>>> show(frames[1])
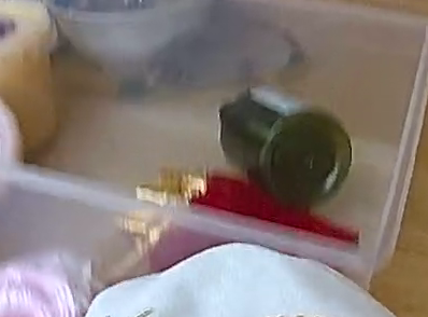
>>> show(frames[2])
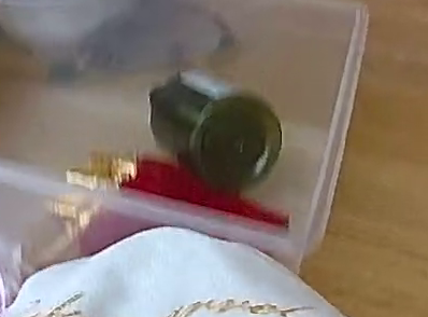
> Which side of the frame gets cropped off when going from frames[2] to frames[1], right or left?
Right.
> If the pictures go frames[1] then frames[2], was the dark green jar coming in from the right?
Yes.
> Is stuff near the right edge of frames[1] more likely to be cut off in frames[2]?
No.
